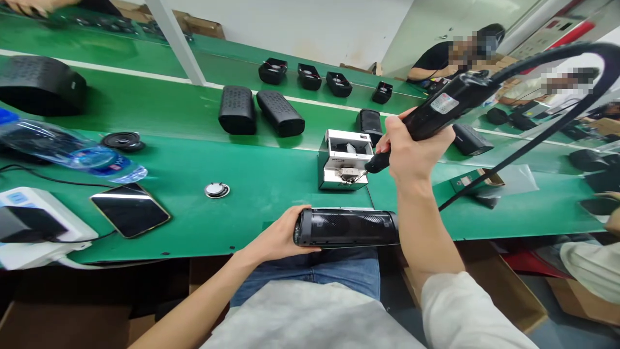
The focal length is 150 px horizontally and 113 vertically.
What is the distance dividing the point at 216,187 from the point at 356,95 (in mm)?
990

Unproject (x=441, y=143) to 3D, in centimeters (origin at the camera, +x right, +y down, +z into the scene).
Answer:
(15.7, -4.9, 16.2)

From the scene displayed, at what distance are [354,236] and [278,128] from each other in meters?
0.473

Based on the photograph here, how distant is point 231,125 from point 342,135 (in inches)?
13.77

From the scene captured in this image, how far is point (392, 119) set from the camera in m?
0.183

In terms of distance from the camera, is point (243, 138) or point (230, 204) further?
point (243, 138)

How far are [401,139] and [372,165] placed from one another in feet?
0.313

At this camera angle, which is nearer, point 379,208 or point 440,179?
point 379,208

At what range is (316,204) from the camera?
43.5 centimetres

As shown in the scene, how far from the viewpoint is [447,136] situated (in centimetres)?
16.2

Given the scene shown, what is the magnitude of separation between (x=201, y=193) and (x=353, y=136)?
441mm

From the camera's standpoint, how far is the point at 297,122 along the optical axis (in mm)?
528

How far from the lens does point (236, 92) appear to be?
55.1 centimetres

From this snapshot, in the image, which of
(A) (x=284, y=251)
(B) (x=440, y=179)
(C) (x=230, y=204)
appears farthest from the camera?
(B) (x=440, y=179)

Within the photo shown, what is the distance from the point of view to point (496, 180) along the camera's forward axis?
1.417 ft

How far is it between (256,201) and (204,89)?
705 millimetres

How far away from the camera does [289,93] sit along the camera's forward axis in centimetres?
93.1

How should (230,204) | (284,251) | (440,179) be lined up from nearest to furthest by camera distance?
(284,251)
(230,204)
(440,179)

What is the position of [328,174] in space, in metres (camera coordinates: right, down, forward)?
(0.053, 0.001, 0.404)

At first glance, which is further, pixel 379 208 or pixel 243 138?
pixel 243 138

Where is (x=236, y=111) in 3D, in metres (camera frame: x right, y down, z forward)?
(-0.218, -0.254, 0.499)

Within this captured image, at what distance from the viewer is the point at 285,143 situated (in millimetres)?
605

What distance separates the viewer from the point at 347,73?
3.580ft
